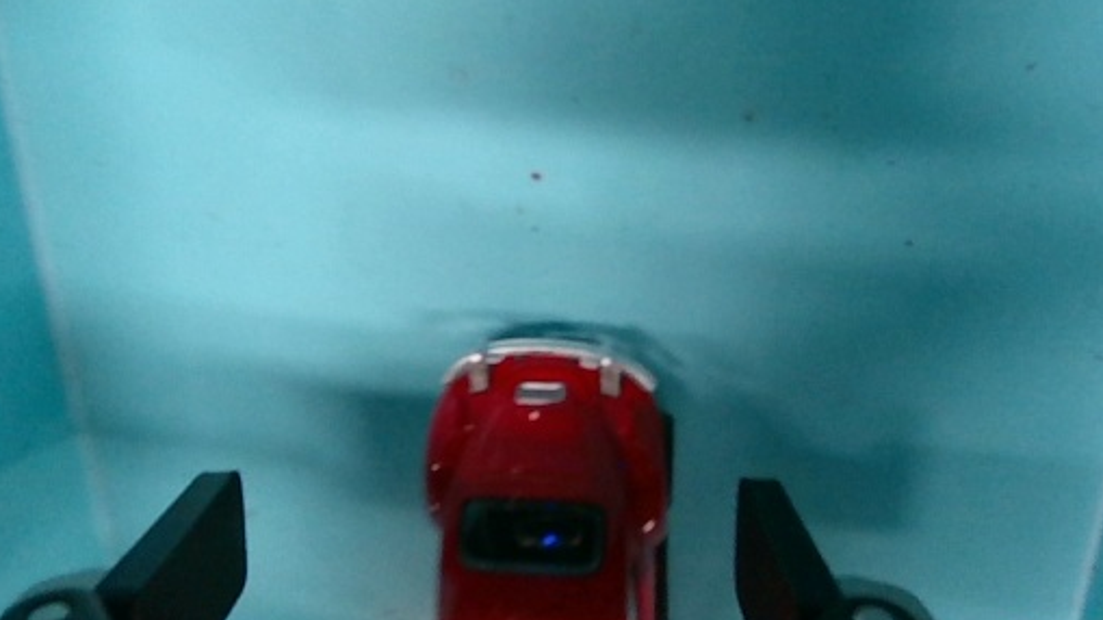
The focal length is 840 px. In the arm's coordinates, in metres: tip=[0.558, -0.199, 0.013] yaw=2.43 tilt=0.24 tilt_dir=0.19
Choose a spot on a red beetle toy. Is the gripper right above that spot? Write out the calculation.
Red beetle toy: pixel (544, 538)
Where the gripper would land: (498, 499)
Offset right in the picture ≈ 0.013 m
Offset up in the picture ≈ 0.011 m (measured in the arm's xy plane; from this camera angle, the point appears below the landing spot)
Picture right, in the arm's axes = (cos(yaw), sin(yaw)) = (cos(2.43), sin(2.43)) = (-0.757, 0.653)
Picture up, in the arm's axes = (-sin(yaw), cos(yaw)) = (-0.653, -0.757)
Move = offset right × picture right + offset up × picture up = 0.013 × (-0.757, 0.653) + 0.011 × (-0.653, -0.757) = (-0.017, 0.000) m
New position = tip + move = (0.558, -0.199) + (-0.017, 0.000) = (0.541, -0.199) m
Length of the move = √((-0.017)² + 0.000²) = 0.017 m
Lined up (within 0.02 m)? 0.017 < 0.02, so yes
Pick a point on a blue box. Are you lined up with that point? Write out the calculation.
Blue box: pixel (614, 105)
Where the gripper would land: (498, 499)
Offset right in the picture ≈ 0.021 m
Offset up in the picture ≈ 0.077 m
Picture right, in the arm's axes = (cos(yaw), sin(yaw)) = (cos(2.43), sin(2.43)) = (-0.757, 0.653)
Picture up, in the arm's axes = (-sin(yaw), cos(yaw)) = (-0.653, -0.757)
Move = offset right × picture right + offset up × picture up = 0.021 × (-0.757, 0.653) + 0.077 × (-0.653, -0.757) = (-0.066, -0.045) m
New position = tip + move = (0.558, -0.199) + (-0.066, -0.045) = (0.492, -0.244) m
Length of the move = √((-0.066)² + (-0.045)²) = 0.080 m
Lined up (within 0.02 m)? 0.080 ≥ 0.02, so no
